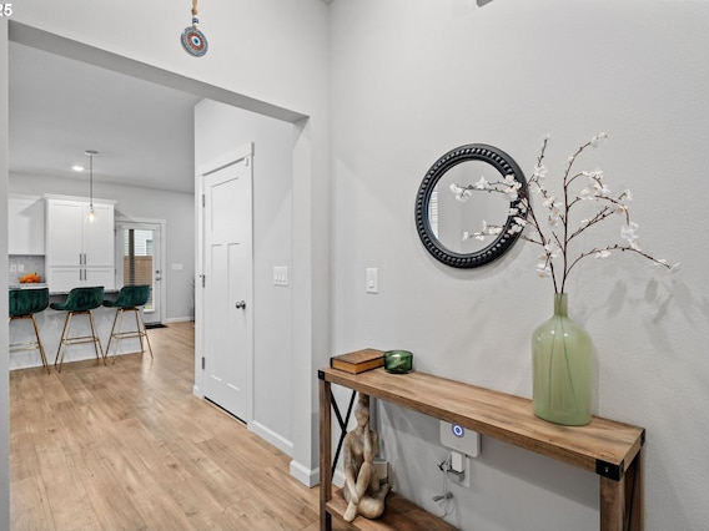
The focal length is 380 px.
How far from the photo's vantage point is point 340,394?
2.13m

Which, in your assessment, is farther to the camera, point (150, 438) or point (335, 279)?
point (150, 438)

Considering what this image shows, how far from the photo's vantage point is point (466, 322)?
159 centimetres

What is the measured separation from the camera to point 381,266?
1947 mm

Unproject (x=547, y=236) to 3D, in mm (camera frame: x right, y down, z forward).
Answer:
(684, -104, 1361)

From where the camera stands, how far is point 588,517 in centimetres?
124

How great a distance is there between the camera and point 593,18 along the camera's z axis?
1.25 m

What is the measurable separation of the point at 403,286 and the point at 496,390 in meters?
0.61

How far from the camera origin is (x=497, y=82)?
1.49 metres

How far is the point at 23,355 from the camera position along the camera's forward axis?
4.68 m

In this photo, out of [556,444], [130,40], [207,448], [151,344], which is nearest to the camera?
[556,444]

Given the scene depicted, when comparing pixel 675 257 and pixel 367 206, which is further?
pixel 367 206

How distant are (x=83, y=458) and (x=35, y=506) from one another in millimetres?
500

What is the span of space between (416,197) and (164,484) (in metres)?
2.14

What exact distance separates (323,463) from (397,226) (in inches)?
45.4

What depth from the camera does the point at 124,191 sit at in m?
7.39

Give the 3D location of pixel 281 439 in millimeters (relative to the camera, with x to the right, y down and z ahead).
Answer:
(-497, 1184, 2611)

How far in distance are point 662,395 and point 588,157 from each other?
763 millimetres

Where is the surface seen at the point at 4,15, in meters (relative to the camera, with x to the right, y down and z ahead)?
(-1.15, -0.82, 1.26)

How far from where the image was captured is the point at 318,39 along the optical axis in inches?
86.6

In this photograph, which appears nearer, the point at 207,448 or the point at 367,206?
the point at 367,206

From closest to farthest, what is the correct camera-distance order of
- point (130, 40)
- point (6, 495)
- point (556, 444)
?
1. point (556, 444)
2. point (6, 495)
3. point (130, 40)

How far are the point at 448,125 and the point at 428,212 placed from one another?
38 cm
